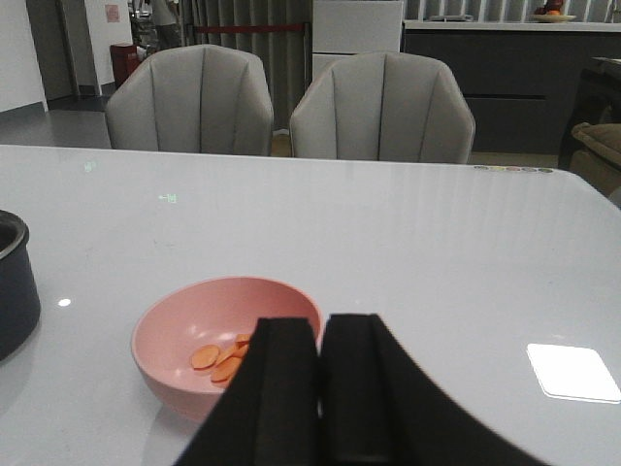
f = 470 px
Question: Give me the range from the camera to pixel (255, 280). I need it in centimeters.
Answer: 39.8 centimeters

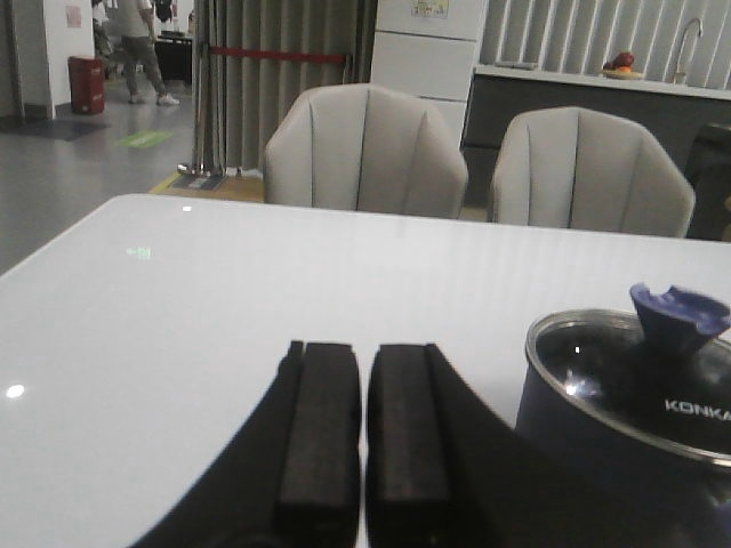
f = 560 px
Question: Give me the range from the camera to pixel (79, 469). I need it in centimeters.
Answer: 35.6 centimeters

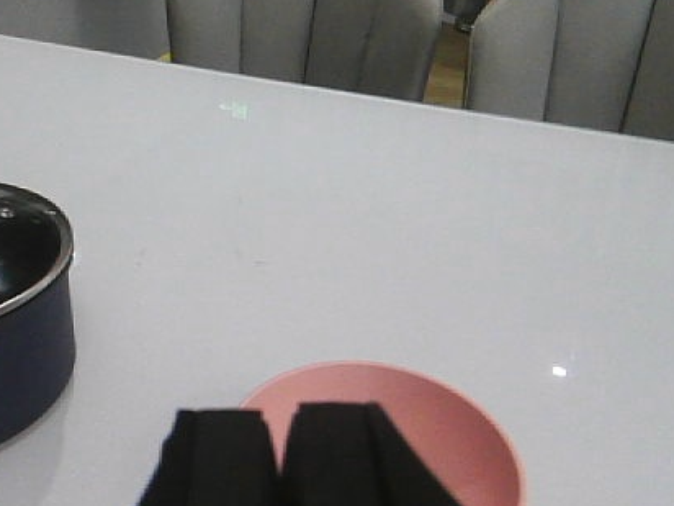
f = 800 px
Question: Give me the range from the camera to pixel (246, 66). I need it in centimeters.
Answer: 134.9 centimeters

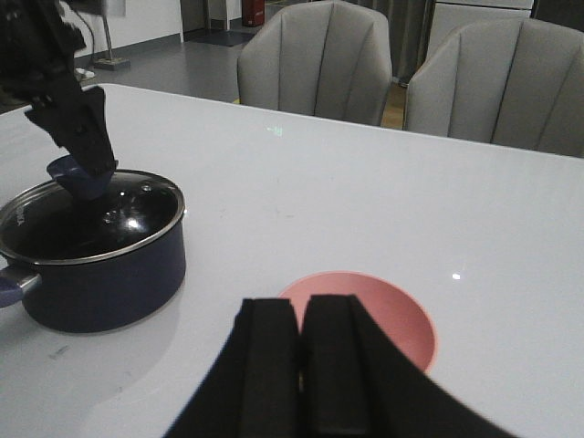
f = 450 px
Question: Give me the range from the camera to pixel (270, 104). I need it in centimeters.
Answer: 133.8 centimeters

